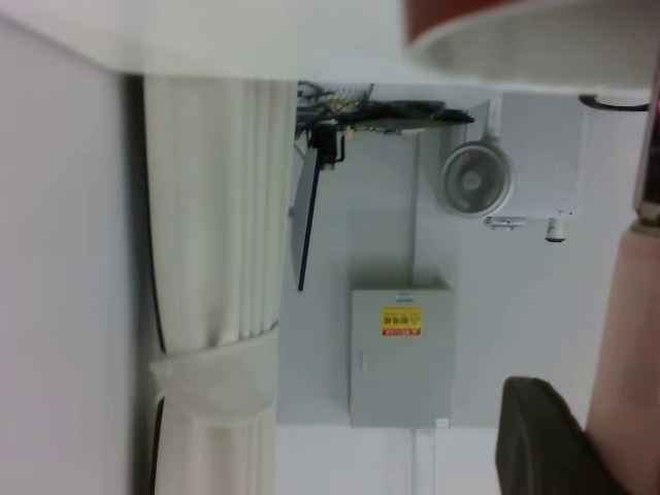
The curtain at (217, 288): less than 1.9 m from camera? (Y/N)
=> Y
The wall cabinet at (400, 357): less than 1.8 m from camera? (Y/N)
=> N
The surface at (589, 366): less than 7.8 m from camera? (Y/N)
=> Y
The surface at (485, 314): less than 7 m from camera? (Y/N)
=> Y
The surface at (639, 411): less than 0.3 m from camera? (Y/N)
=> Y
